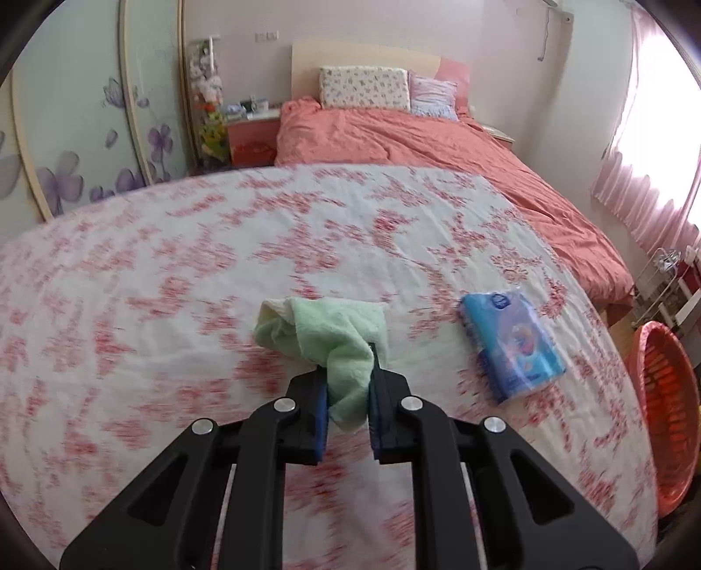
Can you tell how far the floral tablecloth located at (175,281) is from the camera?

17.5 cm

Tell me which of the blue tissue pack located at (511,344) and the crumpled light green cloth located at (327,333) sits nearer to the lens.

the crumpled light green cloth

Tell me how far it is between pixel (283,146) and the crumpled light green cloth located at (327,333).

132.4 cm

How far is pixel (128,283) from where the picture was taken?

16.9 cm

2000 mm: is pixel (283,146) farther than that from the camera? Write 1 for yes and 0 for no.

0

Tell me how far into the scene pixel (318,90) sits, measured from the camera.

165.4 cm

